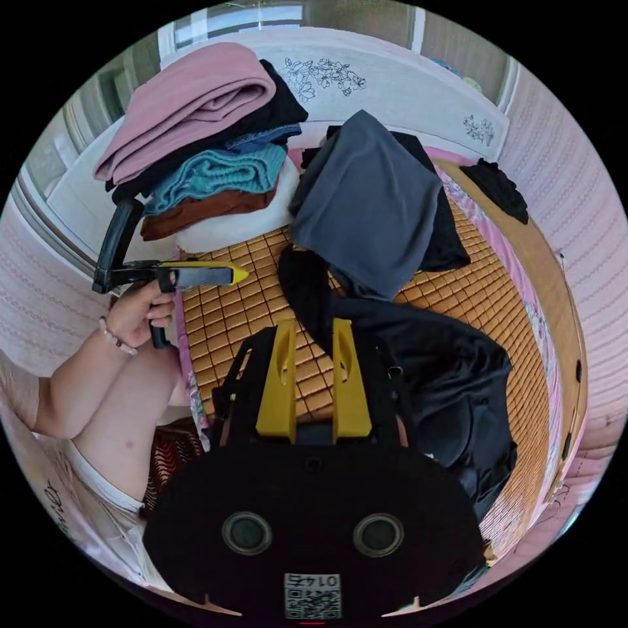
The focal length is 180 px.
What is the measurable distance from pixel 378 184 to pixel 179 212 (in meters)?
0.318

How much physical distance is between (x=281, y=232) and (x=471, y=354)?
0.443 m

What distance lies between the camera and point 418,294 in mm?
307

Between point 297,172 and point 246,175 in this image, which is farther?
point 297,172

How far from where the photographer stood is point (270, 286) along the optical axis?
12.02 inches

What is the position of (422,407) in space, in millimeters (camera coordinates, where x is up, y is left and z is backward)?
(-137, -172, -242)

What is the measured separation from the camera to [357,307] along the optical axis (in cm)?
29.1

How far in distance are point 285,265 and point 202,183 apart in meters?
0.190

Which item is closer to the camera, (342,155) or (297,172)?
(342,155)

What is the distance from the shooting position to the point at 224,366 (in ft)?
0.858

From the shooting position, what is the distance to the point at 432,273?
32.4 centimetres

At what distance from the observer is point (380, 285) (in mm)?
272

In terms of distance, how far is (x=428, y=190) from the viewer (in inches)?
9.66

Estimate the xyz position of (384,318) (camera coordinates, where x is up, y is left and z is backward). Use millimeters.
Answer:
(3, -116, -289)

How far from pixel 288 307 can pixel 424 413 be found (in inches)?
11.07

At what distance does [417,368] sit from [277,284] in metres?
0.274

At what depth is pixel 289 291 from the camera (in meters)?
0.296

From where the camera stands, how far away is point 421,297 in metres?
0.306

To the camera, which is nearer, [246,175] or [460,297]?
[246,175]

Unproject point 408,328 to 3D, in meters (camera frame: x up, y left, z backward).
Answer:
(-0.014, -0.159, -0.286)

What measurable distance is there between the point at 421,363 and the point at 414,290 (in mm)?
133
